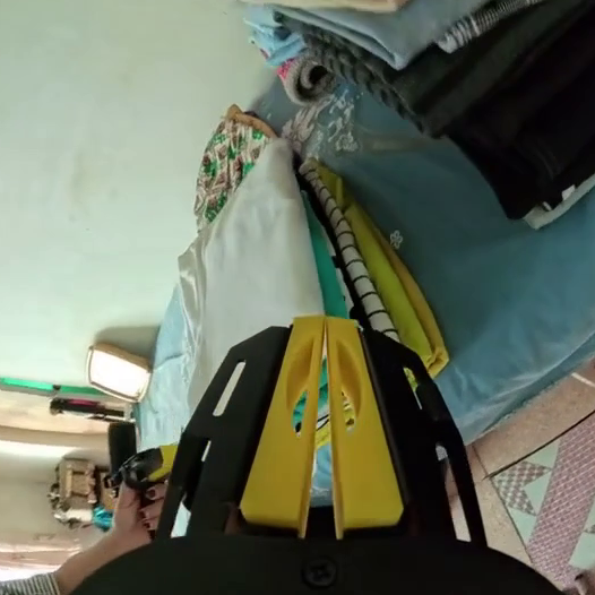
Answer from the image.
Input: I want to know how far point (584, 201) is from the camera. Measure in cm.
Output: Maybe 18.8 centimeters.
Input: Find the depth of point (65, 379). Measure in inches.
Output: I'd estimate 71.6 inches.
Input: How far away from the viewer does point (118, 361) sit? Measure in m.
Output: Around 1.783 meters.
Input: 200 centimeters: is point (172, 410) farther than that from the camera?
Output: no
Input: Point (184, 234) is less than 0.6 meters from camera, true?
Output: no
